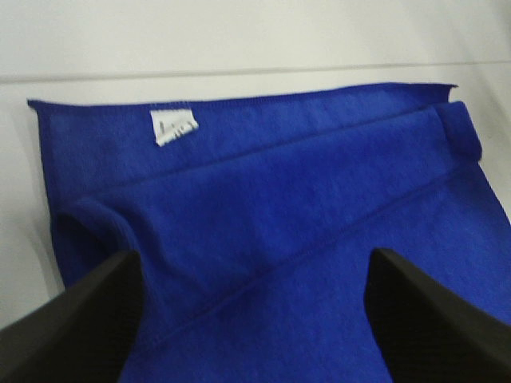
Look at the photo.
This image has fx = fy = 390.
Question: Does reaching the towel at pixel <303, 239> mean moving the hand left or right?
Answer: Right for the towel at pixel <303, 239>.

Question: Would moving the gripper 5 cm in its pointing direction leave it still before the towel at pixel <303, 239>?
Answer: yes

